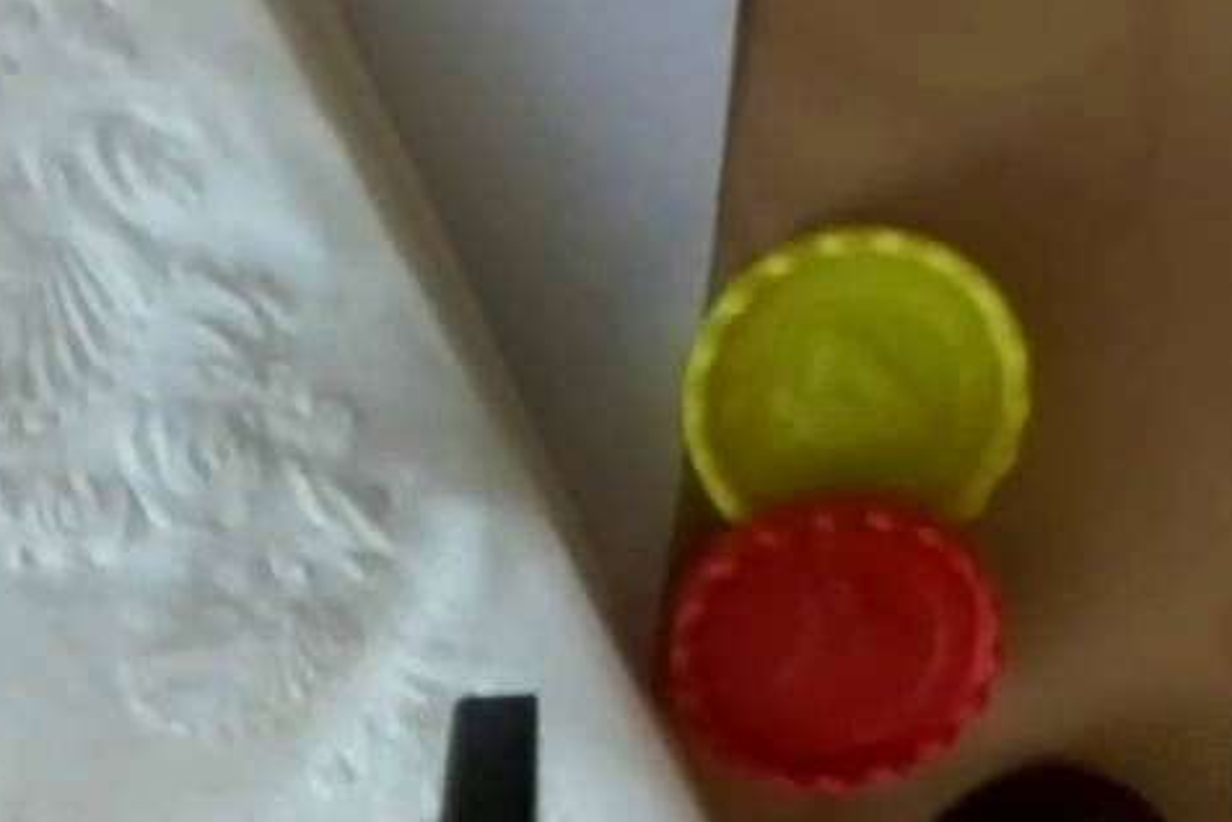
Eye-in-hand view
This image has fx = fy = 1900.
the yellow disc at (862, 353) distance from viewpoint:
17 centimeters.
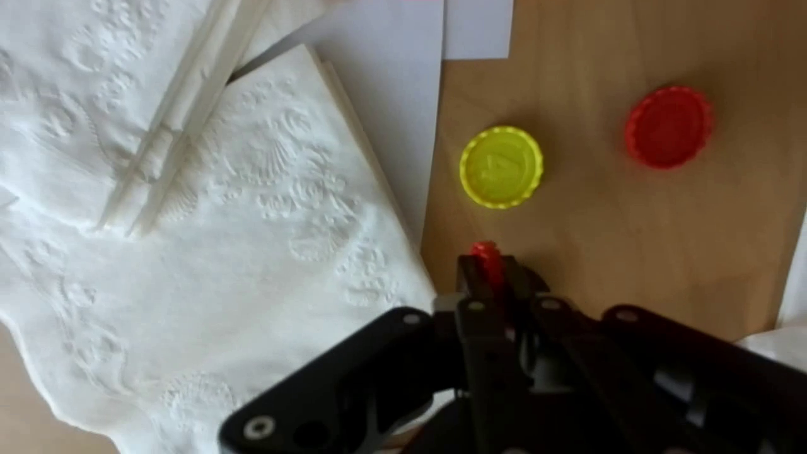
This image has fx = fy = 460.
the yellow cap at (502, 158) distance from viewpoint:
17 centimeters.
